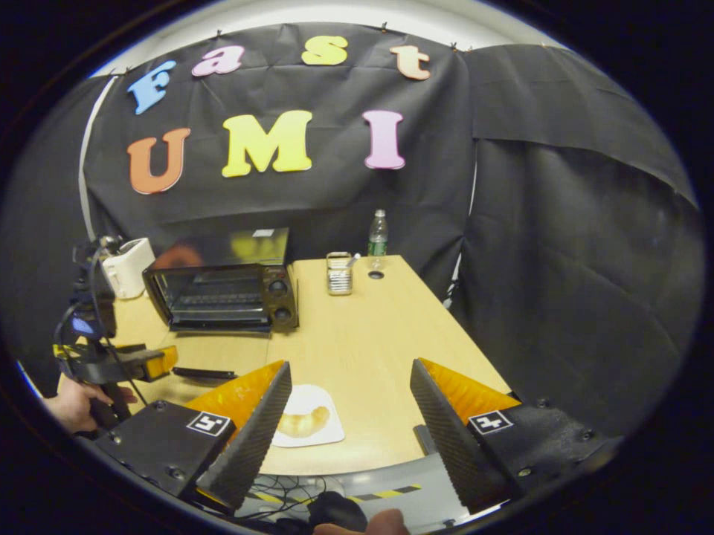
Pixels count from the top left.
Prompt: checking depth order, the metal holder at x=339, y=273 or the white plate at x=324, y=435 nearer the camera?
[A] the metal holder
[B] the white plate
Response: [B]

Prompt: checking depth order, the handle at x=204, y=373 or the spot at pixel x=451, y=310 nearer the camera?
[A] the spot at pixel x=451, y=310
[B] the handle at x=204, y=373
Response: [B]

Prompt: checking depth order, the oven at x=224, y=290 or the spot at pixel x=416, y=128 nearer the camera?
[A] the spot at pixel x=416, y=128
[B] the oven at x=224, y=290
Response: [B]

Prompt: checking depth order, the spot at pixel x=401, y=119 or the spot at pixel x=472, y=174 nearer the camera?
[A] the spot at pixel x=401, y=119
[B] the spot at pixel x=472, y=174
Response: [A]

Prompt: checking depth order, the spot at pixel x=277, y=286 or the spot at pixel x=274, y=157 nearer the camera?
[A] the spot at pixel x=274, y=157
[B] the spot at pixel x=277, y=286
Response: [B]

